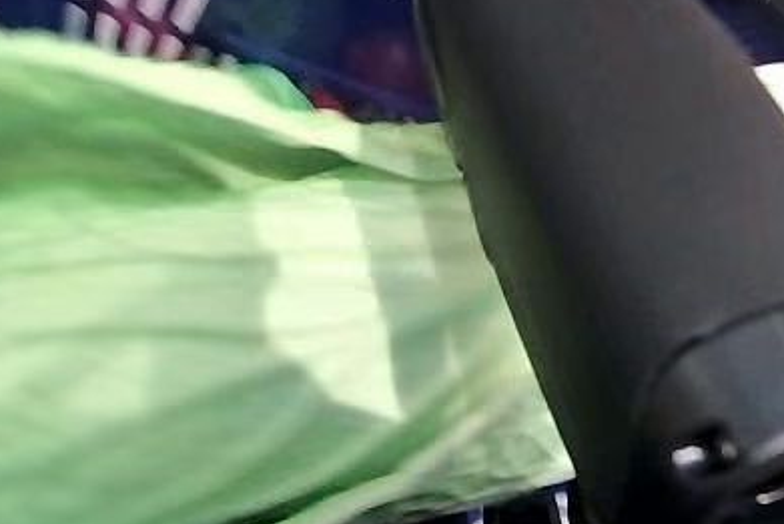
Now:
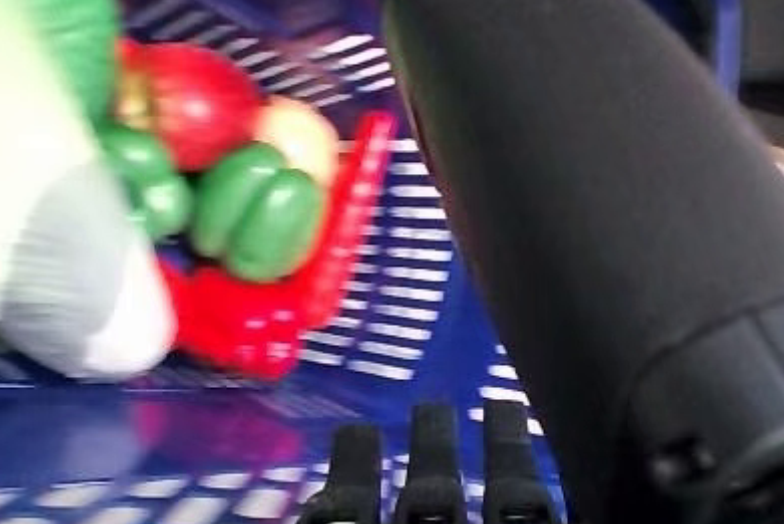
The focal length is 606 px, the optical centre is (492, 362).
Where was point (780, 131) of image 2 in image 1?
out of view
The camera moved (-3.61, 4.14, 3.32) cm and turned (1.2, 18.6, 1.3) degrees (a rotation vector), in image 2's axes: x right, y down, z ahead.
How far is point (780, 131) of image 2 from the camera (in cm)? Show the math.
In image 1: out of view, so can't triangulate
Depth by eye ≈ 44.6 cm
